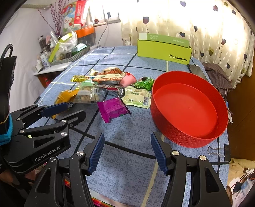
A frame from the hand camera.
Give me the depth of the spot at pixel x=176, y=74. (Unit: millimeters) Digits only.
250

What's the depth of the spot at pixel x=145, y=121 in this frame (millimeters)? Digits only.
215

Of the two, the purple packet at x=112, y=109 and the lime-green box at x=164, y=48, which one is farther back?
lime-green box

